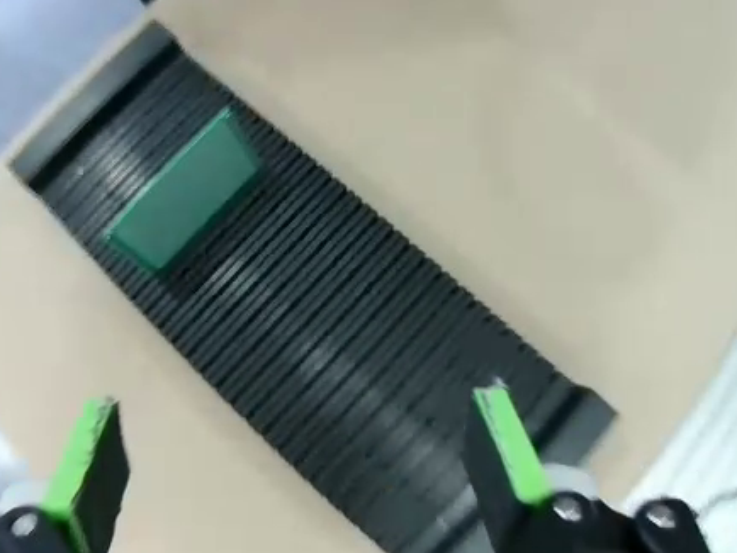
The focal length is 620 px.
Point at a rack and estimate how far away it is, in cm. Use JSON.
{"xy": [318, 331], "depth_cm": 43.2}
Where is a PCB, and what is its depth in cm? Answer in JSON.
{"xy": [184, 187], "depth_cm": 42.9}
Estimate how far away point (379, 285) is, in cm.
43.8
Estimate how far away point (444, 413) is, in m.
0.404
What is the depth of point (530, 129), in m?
0.487
